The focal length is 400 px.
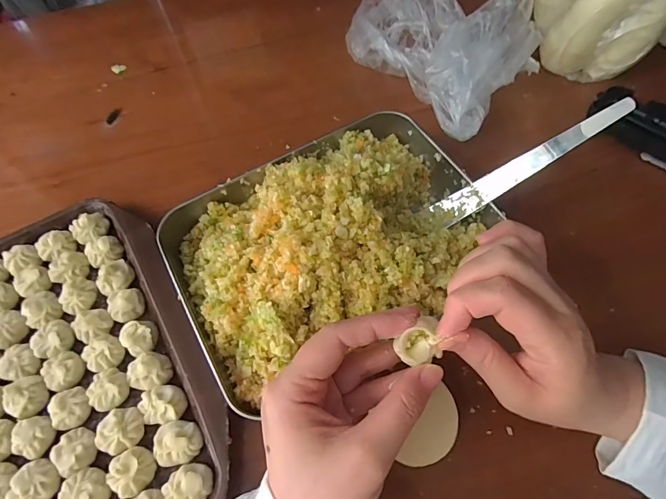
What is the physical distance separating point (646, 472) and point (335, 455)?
0.679 ft

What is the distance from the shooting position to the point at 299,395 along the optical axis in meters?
0.204

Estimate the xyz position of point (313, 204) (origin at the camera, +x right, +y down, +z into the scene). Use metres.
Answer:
(-0.015, -0.035, 0.311)

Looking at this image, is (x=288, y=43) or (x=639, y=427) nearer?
(x=639, y=427)

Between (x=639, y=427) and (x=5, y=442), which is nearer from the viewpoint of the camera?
(x=639, y=427)

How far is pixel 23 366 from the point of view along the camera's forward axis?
1.032 ft

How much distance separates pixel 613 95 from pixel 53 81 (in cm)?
66.0

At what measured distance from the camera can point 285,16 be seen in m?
0.545

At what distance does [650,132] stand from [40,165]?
0.655 meters

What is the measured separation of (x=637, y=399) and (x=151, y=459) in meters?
0.319

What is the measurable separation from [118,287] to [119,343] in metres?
0.049

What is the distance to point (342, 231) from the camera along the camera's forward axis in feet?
0.977

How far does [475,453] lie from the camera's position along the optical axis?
288mm

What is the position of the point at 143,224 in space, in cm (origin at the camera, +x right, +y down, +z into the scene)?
(-17.0, -2.2, 35.9)

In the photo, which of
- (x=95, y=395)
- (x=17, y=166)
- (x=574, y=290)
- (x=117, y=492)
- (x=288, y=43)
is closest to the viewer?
(x=117, y=492)

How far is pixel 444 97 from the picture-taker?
392 mm

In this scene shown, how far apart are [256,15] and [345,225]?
16.31 inches

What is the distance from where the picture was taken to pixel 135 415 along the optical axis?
11.66 inches

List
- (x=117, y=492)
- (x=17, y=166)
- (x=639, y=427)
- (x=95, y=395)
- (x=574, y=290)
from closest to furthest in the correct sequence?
1. (x=639, y=427)
2. (x=117, y=492)
3. (x=95, y=395)
4. (x=574, y=290)
5. (x=17, y=166)

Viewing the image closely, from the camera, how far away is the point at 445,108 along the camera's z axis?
0.392m

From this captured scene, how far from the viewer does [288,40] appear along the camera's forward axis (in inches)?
20.14

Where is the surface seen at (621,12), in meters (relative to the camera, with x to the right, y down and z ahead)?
(0.283, -0.232, 0.394)

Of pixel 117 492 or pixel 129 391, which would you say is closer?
pixel 117 492
